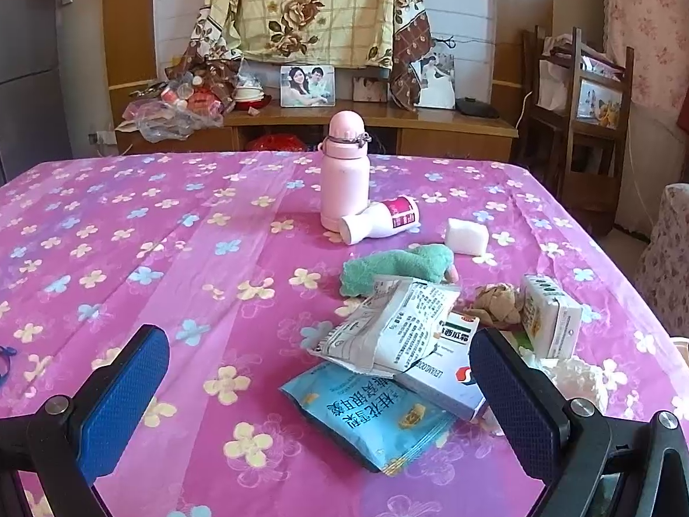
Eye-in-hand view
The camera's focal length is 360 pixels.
> With a depth crop keeping only points closer than some threshold, which of the pink flask or the blue packet @ (x=384, y=423) could be kept while the other is removed?
the blue packet
> If the blue packet @ (x=384, y=423) were put where the pink flask is and the pink flask where the blue packet @ (x=384, y=423) is, would the pink flask be moving away from the camera?
no
